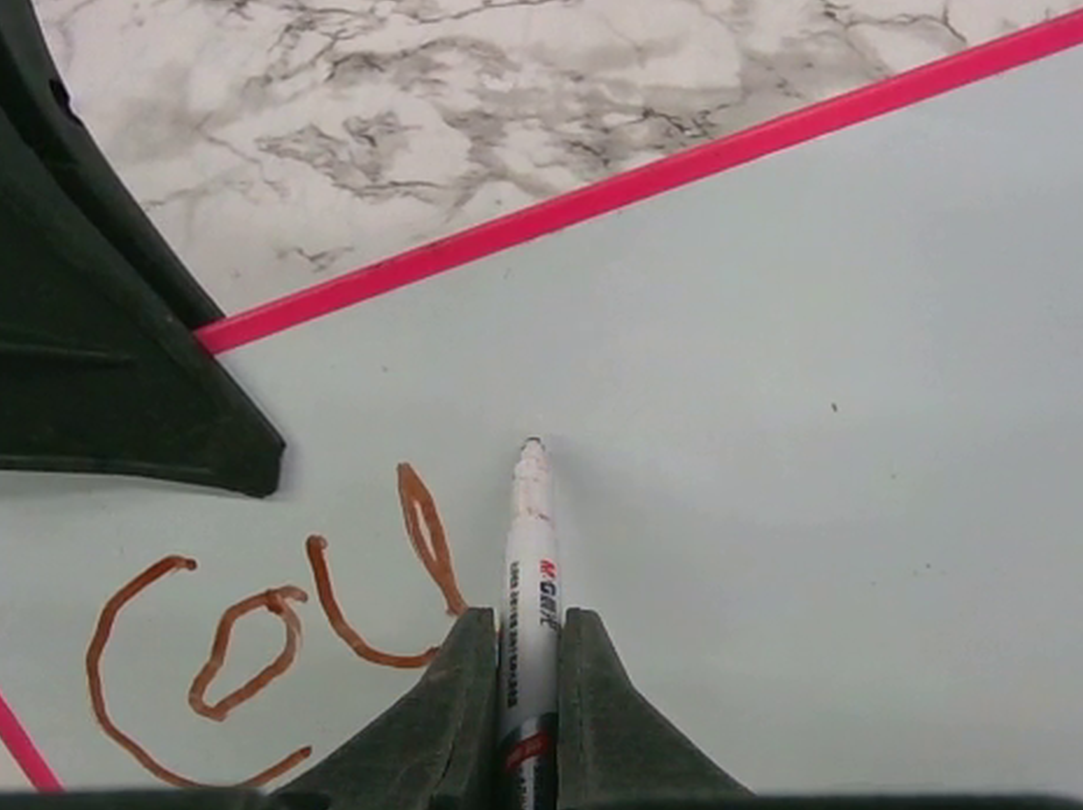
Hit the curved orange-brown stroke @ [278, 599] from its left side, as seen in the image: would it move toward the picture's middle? yes
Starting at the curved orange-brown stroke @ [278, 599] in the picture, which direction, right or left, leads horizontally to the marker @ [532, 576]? right
